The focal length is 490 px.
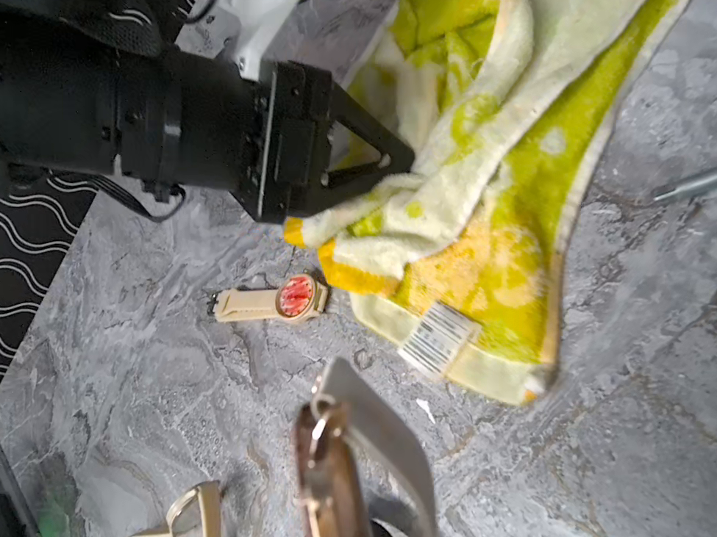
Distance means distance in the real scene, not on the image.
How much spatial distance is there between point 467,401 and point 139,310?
0.33 meters

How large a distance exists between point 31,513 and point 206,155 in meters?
0.39

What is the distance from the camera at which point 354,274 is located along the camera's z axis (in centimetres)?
29.2

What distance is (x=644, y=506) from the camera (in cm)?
17.8

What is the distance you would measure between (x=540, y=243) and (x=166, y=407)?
29.6 cm

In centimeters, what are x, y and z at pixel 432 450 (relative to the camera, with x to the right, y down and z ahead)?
(3.7, 8.5, 23.7)

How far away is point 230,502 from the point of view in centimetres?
30.4

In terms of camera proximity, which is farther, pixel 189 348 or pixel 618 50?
pixel 189 348

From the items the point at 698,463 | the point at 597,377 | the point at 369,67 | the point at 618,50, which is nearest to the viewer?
the point at 698,463

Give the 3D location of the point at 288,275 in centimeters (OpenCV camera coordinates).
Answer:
(-4.8, 0.6, 35.1)

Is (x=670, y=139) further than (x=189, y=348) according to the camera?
No

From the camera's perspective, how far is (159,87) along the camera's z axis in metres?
0.22

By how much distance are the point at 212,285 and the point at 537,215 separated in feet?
0.86

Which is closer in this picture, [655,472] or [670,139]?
[655,472]

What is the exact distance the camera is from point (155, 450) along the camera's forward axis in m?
0.37

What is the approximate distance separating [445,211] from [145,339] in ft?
0.98

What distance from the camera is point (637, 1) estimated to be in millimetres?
248

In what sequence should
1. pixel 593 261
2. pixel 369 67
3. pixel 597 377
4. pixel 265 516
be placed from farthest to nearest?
1. pixel 369 67
2. pixel 265 516
3. pixel 593 261
4. pixel 597 377

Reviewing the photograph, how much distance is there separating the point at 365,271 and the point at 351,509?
0.721 ft

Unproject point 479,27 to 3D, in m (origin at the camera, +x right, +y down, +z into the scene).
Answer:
(0.071, -0.130, 0.299)

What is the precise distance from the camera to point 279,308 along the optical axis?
32.2cm

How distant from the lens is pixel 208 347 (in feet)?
1.23

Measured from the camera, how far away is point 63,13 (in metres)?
0.19
